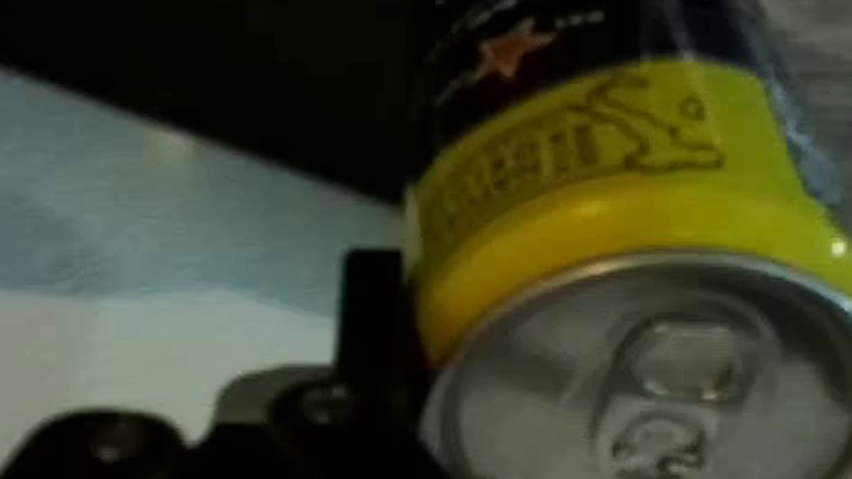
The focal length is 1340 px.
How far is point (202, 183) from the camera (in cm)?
51.6
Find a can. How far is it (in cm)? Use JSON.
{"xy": [657, 313], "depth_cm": 13.6}
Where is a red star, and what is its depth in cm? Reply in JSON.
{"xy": [501, 48], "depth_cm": 15.9}
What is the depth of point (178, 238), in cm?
52.7
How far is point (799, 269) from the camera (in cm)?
13.3
